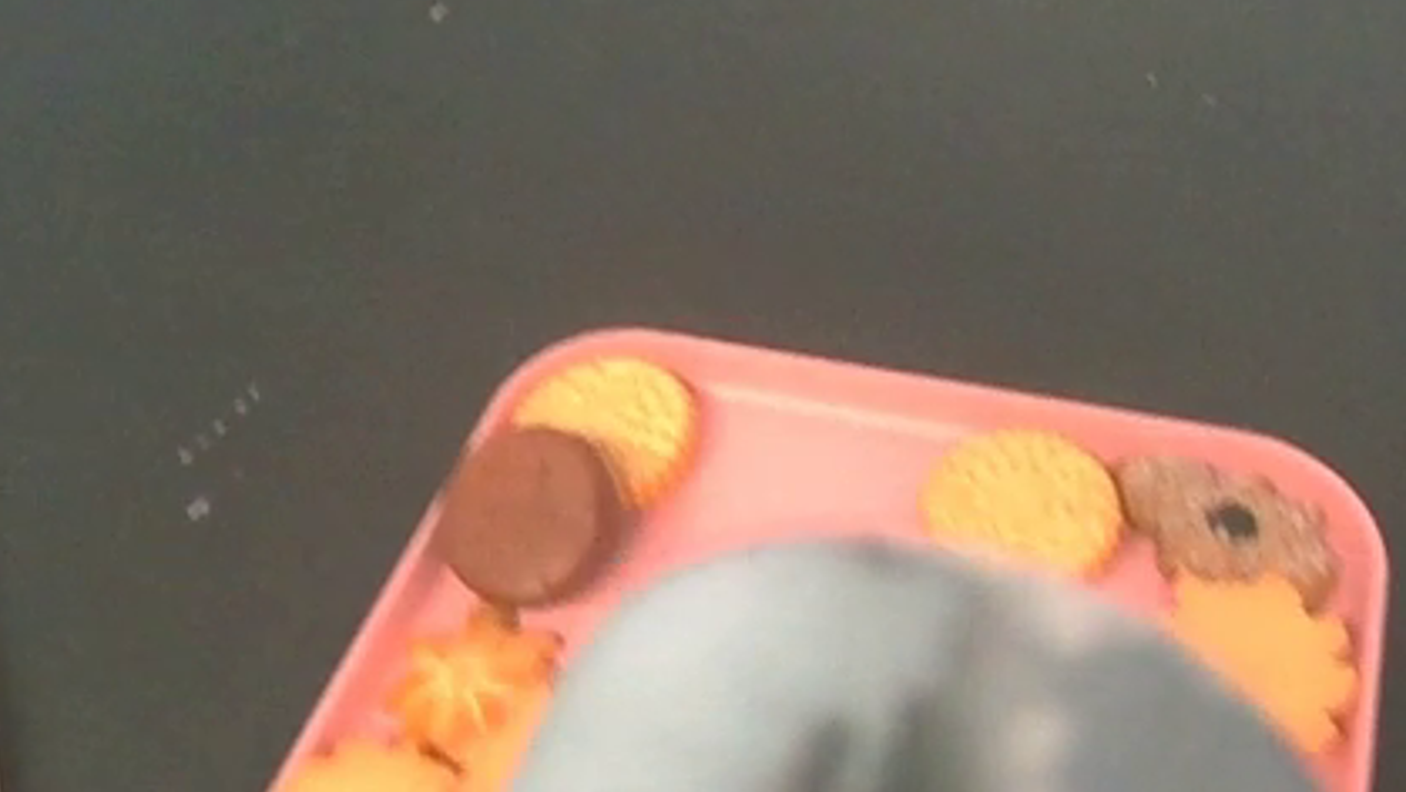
(1) The orange cookie at (1018,491) is fixed in place; which horizontal direction should the dark brown cookie at (531,508) be shifted to reach it?
a) right
b) left
Solution: a
(2) Is the width of the dark brown cookie at (531,508) small enough for fingers that open to 100 millimetres?
a) Yes
b) No
Solution: a
